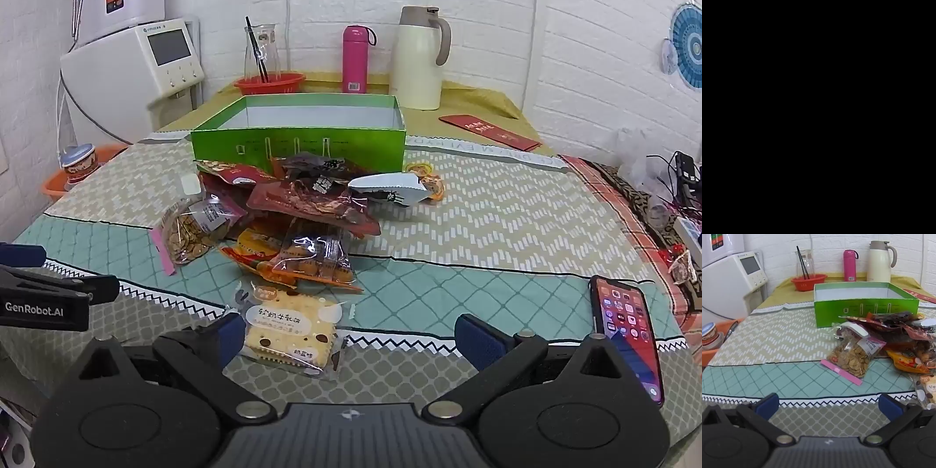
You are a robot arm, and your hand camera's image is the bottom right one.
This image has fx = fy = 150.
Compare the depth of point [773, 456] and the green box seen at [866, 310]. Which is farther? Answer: the green box seen at [866, 310]
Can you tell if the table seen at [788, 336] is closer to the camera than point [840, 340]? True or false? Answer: false
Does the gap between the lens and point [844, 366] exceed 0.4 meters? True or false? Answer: false
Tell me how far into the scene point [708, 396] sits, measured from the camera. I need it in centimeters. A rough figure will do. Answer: approximately 23 centimeters
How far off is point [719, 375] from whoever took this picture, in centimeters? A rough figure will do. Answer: approximately 28 centimeters
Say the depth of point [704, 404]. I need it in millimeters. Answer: approximately 214 millimeters
